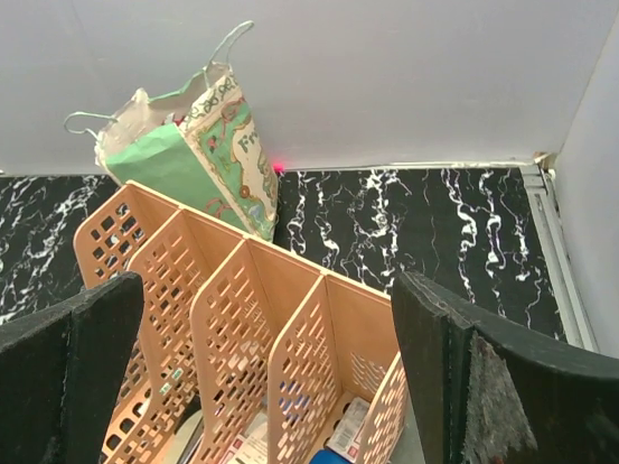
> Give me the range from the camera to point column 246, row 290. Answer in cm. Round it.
42 centimetres
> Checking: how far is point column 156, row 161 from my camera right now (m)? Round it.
0.57 metres
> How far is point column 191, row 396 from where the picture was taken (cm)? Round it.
55 centimetres
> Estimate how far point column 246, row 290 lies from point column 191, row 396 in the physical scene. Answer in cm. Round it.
22 centimetres
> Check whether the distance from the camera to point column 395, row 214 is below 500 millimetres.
No
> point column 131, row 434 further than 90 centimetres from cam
No
